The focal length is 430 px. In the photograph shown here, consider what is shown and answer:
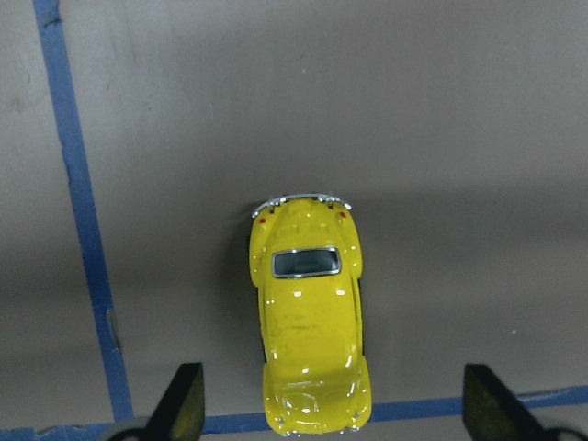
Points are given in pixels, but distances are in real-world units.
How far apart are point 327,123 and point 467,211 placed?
0.241ft

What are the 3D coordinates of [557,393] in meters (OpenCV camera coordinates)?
(0.128, 0.084, 0.208)

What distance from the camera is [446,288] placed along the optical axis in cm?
19.7

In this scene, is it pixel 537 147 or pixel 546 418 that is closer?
pixel 537 147

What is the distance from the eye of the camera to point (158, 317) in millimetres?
201

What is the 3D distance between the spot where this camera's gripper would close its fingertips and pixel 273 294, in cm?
3.7

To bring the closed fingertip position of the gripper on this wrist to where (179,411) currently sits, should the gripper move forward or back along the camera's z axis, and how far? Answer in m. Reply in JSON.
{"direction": "back", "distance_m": 0.042}

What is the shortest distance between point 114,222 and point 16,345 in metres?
0.081

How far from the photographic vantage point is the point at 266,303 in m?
0.163

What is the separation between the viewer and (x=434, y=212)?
19.0 cm

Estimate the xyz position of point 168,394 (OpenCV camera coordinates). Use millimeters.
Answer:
(-37, 50, 124)

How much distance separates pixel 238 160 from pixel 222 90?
30 millimetres

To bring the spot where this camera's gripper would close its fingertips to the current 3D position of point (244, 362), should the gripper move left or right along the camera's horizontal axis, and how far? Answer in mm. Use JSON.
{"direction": "left", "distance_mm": 37}

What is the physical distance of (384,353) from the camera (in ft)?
0.670

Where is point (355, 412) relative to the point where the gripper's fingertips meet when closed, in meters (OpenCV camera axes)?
(0.012, 0.023, 0.020)

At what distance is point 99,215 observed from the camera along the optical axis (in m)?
0.191

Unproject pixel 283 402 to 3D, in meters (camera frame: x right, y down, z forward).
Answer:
(-0.005, 0.074, 0.175)

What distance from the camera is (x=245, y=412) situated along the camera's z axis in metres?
0.211

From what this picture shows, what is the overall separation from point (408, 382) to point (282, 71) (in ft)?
0.513

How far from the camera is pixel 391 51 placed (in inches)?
6.95

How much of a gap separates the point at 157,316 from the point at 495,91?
7.11 inches

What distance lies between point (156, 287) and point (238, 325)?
0.042 metres

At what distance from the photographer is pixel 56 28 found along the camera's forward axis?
0.574 feet

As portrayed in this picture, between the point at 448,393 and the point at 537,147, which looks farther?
the point at 448,393

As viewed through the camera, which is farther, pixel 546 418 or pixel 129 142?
pixel 546 418
